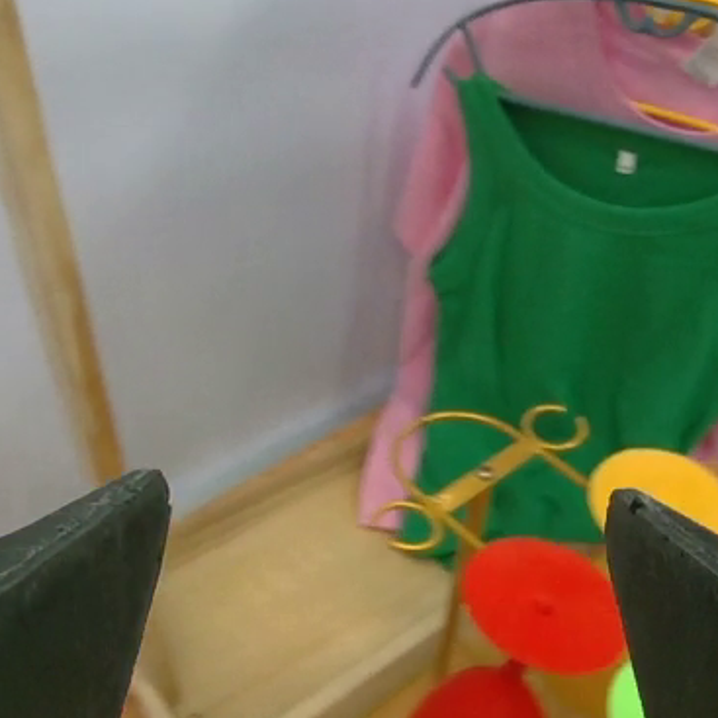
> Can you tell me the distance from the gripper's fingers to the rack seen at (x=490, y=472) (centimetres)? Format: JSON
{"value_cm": 26.2}
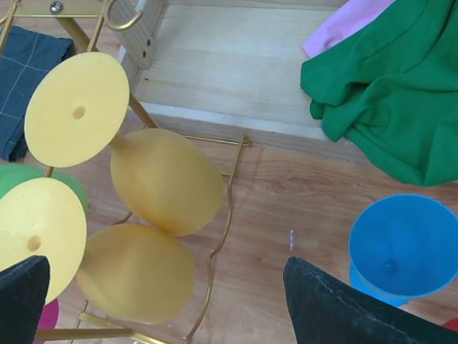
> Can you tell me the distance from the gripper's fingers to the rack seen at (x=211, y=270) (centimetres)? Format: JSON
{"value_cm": 38.8}
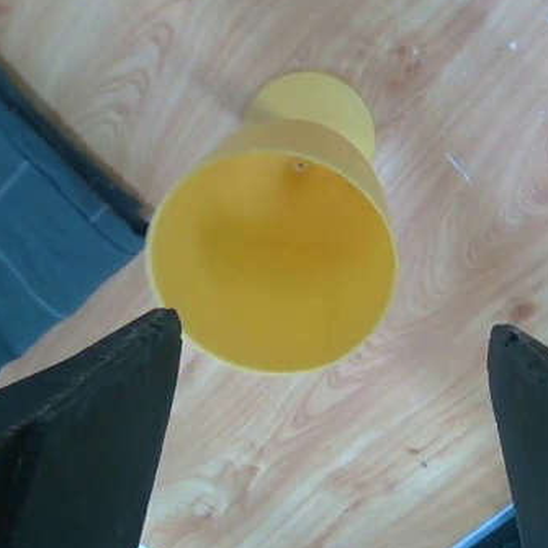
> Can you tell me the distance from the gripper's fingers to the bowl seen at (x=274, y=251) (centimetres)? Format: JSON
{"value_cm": 10.3}
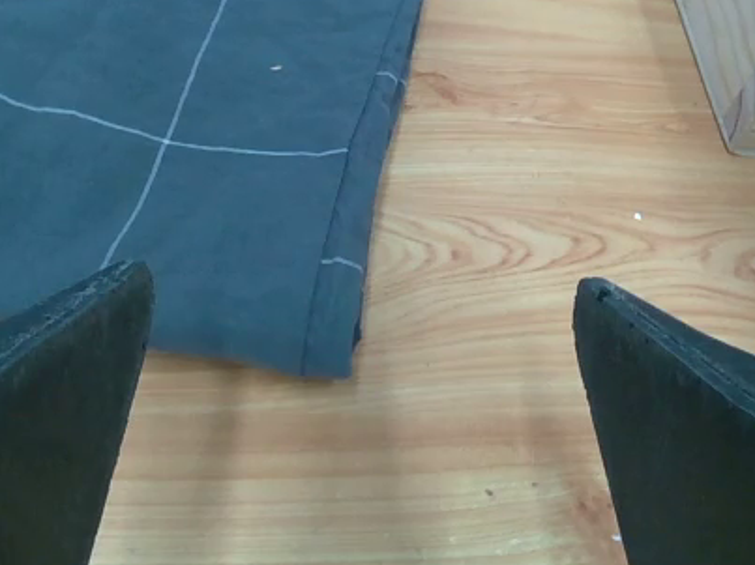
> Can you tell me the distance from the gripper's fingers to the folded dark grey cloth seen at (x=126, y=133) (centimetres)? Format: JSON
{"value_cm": 13.8}
